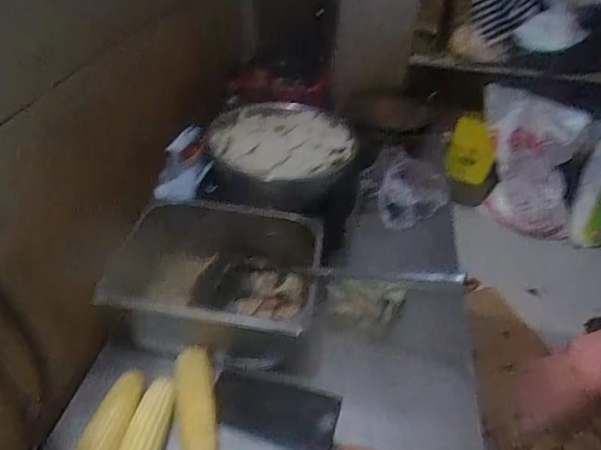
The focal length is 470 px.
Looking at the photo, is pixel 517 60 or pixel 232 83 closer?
pixel 232 83

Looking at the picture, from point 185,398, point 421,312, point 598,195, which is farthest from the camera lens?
point 598,195

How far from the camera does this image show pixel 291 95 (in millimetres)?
1148

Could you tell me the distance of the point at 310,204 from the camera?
91.8 centimetres

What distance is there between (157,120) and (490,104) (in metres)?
1.405

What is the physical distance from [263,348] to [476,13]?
56.50 inches

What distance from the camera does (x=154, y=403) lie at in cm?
64.9

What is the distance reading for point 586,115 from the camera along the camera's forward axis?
1698 mm

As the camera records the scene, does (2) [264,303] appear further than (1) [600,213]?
No

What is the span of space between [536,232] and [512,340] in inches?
28.00

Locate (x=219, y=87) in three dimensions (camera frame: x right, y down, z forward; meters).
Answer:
(-0.168, -0.284, 0.969)

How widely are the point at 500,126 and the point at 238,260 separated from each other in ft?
4.747

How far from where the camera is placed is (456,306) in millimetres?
831

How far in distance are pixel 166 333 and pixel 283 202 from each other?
32.2 cm

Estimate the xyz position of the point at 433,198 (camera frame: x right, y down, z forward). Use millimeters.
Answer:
(283, -56, 1031)

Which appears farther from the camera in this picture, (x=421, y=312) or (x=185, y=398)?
(x=421, y=312)

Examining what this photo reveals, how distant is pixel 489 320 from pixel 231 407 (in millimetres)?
1241

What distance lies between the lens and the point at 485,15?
5.421ft

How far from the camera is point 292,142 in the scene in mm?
905

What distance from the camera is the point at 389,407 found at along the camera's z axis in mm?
765

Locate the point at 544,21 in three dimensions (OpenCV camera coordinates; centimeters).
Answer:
(83.7, -69.9, 167.8)

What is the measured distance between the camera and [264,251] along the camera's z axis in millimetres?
882

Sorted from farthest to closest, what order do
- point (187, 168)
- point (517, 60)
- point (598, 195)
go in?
1. point (598, 195)
2. point (517, 60)
3. point (187, 168)
